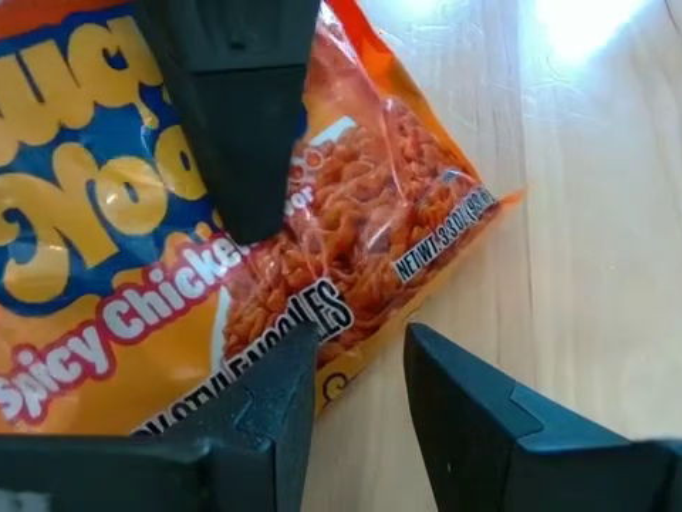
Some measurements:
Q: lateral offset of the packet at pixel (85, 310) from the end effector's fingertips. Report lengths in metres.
left by 0.056

